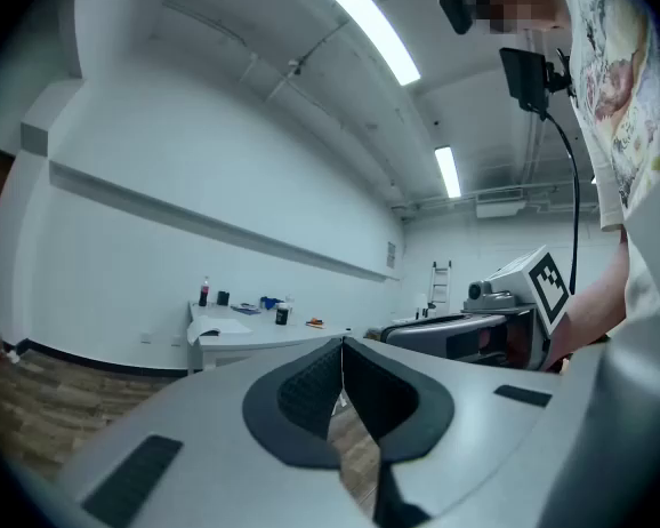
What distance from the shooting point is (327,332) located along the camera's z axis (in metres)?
1.23

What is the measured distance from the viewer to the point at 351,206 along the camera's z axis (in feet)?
8.77

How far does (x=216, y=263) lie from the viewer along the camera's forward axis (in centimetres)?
149.6

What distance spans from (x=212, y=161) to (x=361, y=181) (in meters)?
2.37

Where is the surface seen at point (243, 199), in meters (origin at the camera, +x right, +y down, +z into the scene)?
(-0.847, -0.622, 1.527)

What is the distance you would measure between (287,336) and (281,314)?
0.28 m

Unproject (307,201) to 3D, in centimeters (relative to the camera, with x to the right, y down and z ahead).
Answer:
(-28.3, -78.0, 207.4)

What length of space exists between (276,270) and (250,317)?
760 millimetres

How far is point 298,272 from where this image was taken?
2.16 meters

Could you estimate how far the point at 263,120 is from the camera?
1574 mm

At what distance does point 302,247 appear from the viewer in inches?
79.36

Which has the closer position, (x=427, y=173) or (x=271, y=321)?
(x=271, y=321)

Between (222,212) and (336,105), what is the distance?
1.92 meters

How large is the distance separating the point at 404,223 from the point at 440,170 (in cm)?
192.4

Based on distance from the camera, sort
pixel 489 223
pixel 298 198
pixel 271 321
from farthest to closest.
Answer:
pixel 489 223 > pixel 298 198 > pixel 271 321

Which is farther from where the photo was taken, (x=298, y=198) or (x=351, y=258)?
(x=351, y=258)

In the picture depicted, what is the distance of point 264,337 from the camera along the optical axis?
0.89 metres

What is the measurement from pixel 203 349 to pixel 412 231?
4453 millimetres

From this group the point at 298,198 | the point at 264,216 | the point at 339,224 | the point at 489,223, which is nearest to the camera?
the point at 264,216

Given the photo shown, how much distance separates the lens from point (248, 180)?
1.55 m

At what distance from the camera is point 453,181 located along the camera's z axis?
204.3 centimetres

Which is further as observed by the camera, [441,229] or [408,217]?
[408,217]

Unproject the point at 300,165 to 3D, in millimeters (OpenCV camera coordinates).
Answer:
(-380, -1257, 1991)
